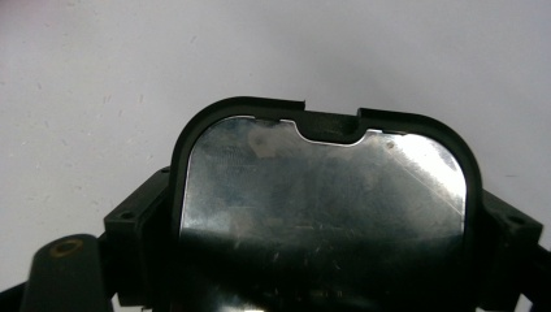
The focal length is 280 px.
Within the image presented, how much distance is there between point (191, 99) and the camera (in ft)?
0.546

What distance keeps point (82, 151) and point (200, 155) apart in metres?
0.130

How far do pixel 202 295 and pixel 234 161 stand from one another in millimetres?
35

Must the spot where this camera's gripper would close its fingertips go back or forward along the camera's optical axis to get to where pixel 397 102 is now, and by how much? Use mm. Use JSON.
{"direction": "forward", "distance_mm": 50}

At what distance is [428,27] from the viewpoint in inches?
6.57

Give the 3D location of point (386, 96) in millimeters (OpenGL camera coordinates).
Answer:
(64, 34, -163)

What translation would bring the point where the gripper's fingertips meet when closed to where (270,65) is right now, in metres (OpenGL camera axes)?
(-0.011, 0.060, -0.055)

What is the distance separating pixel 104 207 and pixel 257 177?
130 mm

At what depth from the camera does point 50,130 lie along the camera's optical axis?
0.165 metres

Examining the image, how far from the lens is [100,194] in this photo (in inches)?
6.32

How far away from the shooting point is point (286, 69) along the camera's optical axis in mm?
167

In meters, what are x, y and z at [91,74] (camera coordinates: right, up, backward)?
(-0.111, 0.049, -0.169)

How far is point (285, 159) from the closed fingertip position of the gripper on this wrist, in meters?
0.041

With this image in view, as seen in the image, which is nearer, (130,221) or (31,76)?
(130,221)

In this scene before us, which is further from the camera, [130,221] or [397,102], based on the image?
[397,102]

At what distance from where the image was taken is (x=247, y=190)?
7.2cm

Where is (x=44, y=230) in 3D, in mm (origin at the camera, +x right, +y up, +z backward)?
(-130, -42, -158)

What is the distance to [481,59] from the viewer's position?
0.163 metres

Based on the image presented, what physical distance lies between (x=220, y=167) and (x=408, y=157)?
0.048m

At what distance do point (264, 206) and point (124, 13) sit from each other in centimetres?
17.1

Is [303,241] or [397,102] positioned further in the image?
[397,102]

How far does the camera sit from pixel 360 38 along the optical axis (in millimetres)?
168

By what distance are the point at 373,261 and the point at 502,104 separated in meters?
0.148

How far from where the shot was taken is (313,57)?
0.167 metres

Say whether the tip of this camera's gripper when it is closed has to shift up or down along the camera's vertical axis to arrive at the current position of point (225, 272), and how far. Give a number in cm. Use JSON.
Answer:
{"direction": "down", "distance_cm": 2.3}
